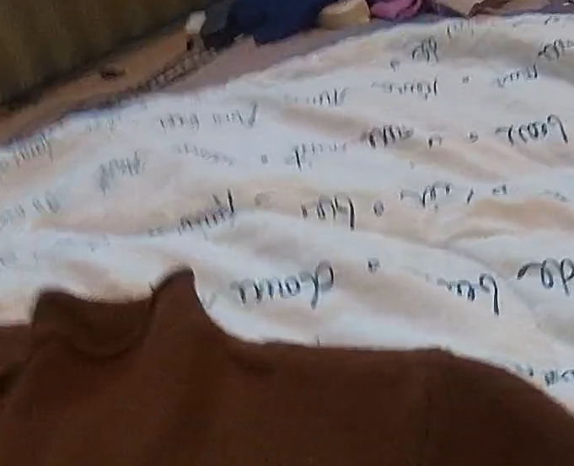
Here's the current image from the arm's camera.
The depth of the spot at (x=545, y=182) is 0.287 m.
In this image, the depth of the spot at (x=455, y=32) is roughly 0.425 m.
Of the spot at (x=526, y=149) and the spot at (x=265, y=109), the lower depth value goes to the spot at (x=526, y=149).
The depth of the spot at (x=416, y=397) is 0.184 m.
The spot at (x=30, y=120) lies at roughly 0.944 m from the camera.
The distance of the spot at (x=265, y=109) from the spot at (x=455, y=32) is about 0.146 m.
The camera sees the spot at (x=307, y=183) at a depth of 0.335 m.
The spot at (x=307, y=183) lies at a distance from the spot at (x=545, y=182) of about 0.123 m.
